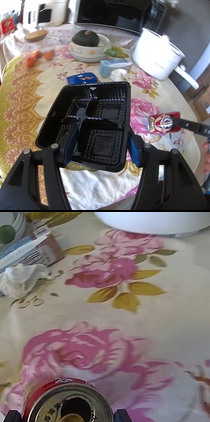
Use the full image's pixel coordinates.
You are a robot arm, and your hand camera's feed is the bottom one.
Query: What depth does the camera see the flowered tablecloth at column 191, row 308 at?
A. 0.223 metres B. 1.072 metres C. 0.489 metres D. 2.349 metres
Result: A
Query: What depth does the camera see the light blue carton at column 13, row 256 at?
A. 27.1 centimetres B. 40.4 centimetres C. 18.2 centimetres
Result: A
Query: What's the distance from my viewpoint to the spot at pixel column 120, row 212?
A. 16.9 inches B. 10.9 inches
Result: B
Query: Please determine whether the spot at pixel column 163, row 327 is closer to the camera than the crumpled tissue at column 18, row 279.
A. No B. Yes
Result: B
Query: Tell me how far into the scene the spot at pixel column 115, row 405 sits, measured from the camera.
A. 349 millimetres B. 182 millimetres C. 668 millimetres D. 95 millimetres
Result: B
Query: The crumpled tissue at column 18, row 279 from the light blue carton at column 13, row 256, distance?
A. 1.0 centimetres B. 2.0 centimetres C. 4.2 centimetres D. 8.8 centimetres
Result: C
